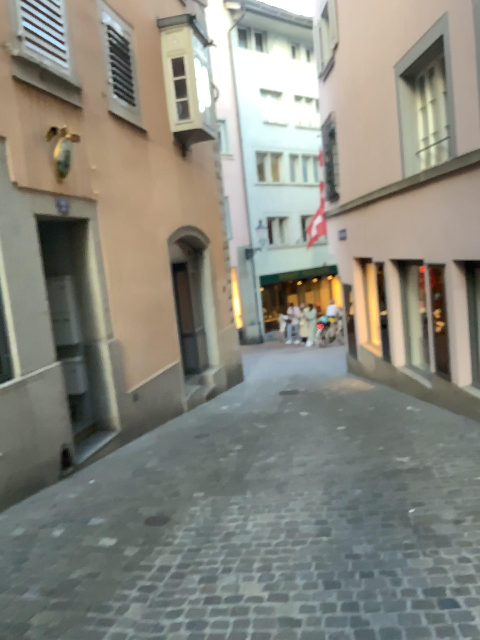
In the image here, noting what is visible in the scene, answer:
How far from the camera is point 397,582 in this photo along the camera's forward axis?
2.58m

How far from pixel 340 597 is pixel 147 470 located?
2757 millimetres

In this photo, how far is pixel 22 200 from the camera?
4.66 m

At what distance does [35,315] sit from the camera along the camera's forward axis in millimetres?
4750

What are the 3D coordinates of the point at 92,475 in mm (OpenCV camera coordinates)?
(-1321, 1462, 4867)

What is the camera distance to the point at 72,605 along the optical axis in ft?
8.81

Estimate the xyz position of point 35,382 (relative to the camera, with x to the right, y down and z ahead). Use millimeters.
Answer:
(-1757, 599, 4648)

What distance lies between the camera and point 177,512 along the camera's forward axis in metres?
3.83

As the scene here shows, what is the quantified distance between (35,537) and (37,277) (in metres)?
2.24

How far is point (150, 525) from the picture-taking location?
3.64m

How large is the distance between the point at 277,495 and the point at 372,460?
1.08 m

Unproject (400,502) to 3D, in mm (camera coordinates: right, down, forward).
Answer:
(1080, 1270, 3615)

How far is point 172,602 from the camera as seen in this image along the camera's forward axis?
2627mm

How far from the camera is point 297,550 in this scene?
9.97ft

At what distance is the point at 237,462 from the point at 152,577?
2129 mm

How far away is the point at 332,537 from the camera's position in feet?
10.4
